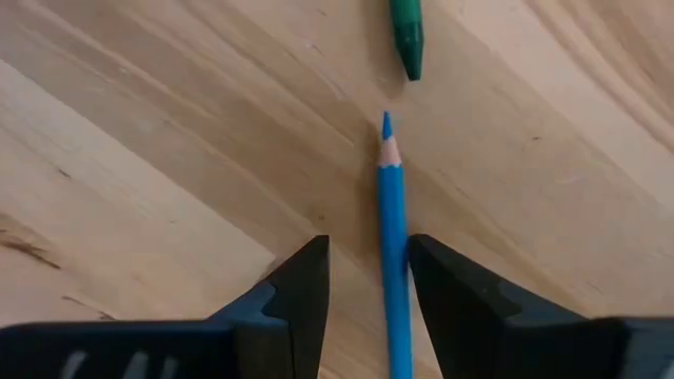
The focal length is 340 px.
1. To center the blue pencil at (393,242) on the gripper's axis, what sideways and vertical motion is required?
Right 0.5 cm, up 0.5 cm
